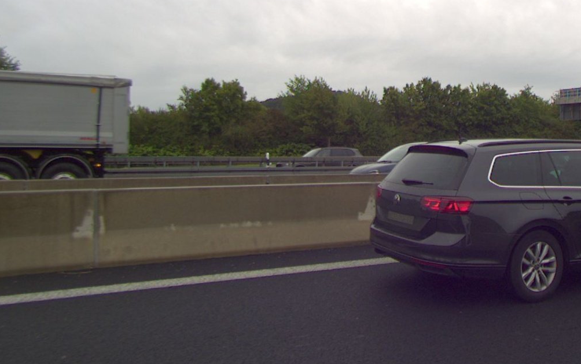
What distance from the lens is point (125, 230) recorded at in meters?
6.96

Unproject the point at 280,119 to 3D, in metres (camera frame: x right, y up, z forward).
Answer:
(-1.10, 7.87, 75.58)

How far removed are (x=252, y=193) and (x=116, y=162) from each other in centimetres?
914

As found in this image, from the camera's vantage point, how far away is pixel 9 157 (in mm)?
15168

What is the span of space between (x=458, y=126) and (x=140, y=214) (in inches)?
2913

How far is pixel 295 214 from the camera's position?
16.7ft

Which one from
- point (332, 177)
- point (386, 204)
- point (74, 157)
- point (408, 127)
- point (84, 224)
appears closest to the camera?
point (386, 204)

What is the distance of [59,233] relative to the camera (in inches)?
267

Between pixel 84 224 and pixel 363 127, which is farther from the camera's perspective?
pixel 363 127

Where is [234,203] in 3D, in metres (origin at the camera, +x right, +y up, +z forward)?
(-0.66, -0.24, 7.37)

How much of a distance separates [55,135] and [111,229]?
8912 mm

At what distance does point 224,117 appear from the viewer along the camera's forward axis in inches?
3085

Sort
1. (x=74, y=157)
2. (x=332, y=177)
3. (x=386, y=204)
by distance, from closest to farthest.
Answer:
(x=386, y=204) < (x=74, y=157) < (x=332, y=177)

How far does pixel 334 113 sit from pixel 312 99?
97.7 inches

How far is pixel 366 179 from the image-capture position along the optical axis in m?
4.68

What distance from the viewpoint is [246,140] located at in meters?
75.5

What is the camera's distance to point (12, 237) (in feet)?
21.6

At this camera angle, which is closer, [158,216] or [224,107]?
[158,216]

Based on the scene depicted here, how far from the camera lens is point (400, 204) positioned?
15.1ft

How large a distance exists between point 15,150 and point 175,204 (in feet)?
31.4

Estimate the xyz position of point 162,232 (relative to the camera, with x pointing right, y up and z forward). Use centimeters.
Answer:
(-144, -54, 707)

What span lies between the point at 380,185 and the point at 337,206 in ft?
1.32

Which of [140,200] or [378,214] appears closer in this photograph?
[378,214]
